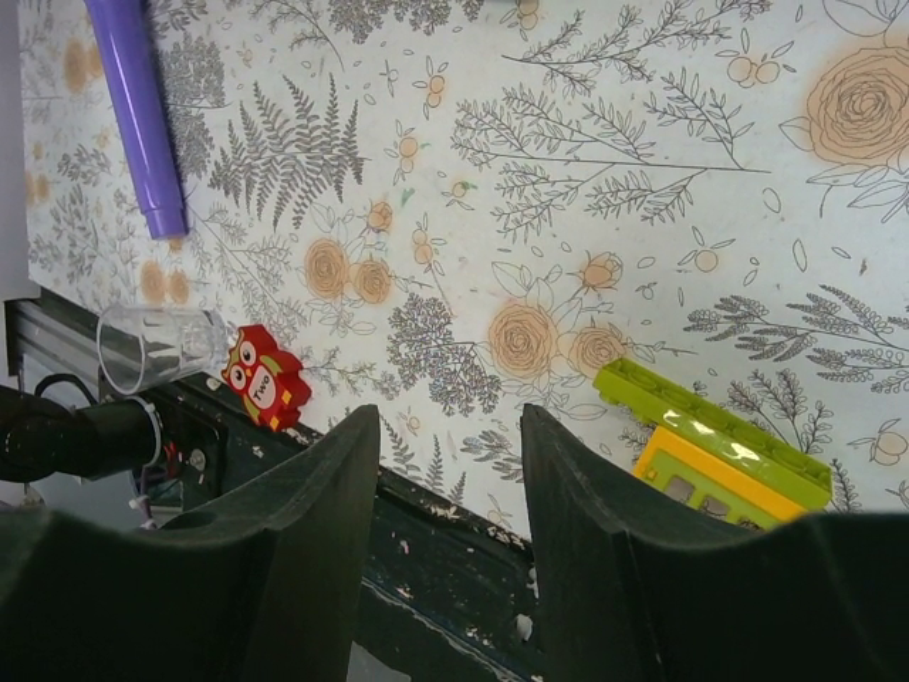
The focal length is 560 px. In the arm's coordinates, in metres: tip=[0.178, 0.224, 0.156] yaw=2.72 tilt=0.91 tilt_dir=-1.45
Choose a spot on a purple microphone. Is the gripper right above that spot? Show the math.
Purple microphone: pixel (118, 31)
Going straight down, the gripper lands at: (609, 359)
Gap right in the image ≈ -0.365 m
Gap up in the image ≈ 0.215 m
Image right, in the arm's axes = (cos(yaw), sin(yaw)) = (cos(2.72), sin(2.72)) = (-0.912, 0.409)
Image up, in the arm's axes = (-sin(yaw), cos(yaw)) = (-0.409, -0.912)
Move = gap right * image right + gap up * image up = -0.365 * (-0.912, 0.409) + 0.215 * (-0.409, -0.912) = (0.245, -0.345) m
Target = tip + move = (0.178, 0.224) + (0.245, -0.345) = (0.423, -0.121) m
Length of the move = sqrt(0.245^2 + (-0.345)^2) = 0.423 m
Lined up (within 0.02 m)? 0.423 >= 0.02, so no
